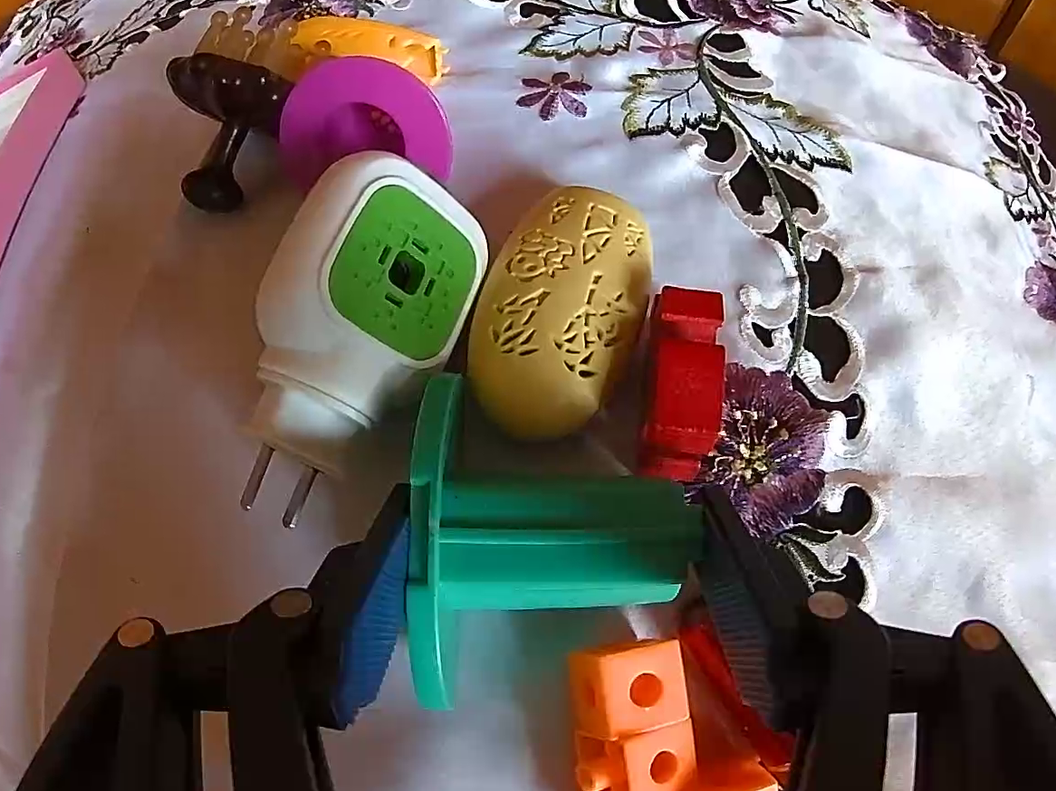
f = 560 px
**Question:** To get to the yellow carved oval case seen at (x=560, y=311), what vertical direction in the photo does the green spool need to move in?
A) down
B) up
**Answer:** B) up

**Question:** Given a 2 cm finger opening, is the yellow carved oval case seen at (x=560, y=311) narrow enough?
A) No
B) Yes
**Answer:** A) No

**Question:** Assuming the green spool stays put, should the red notched block seen at (x=682, y=380) be carried down or up in the picture to reach it?
A) up
B) down
**Answer:** B) down

